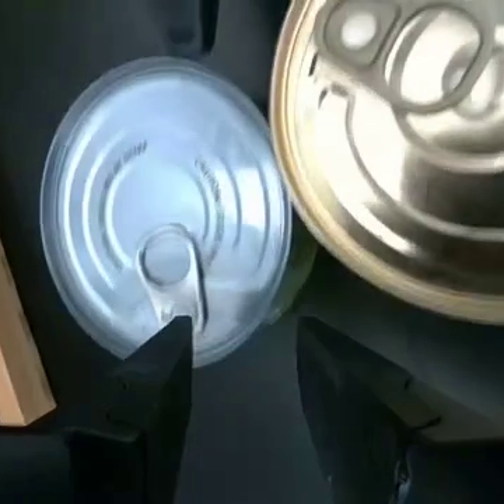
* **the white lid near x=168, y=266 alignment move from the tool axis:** left by 0.02 meters, up by 0.01 meters
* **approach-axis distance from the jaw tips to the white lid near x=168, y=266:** 0.02 meters
